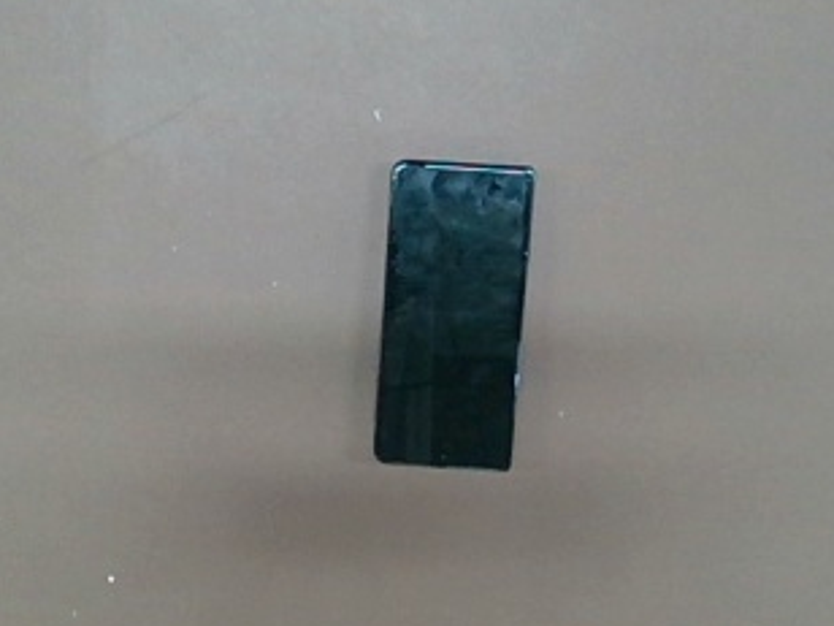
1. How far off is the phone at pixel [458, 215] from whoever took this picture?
About 529 mm
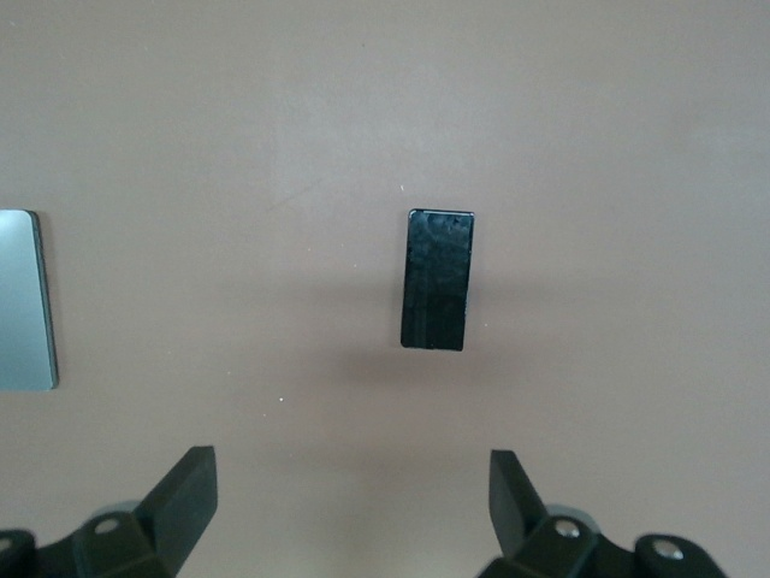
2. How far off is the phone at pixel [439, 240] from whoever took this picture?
About 512 mm
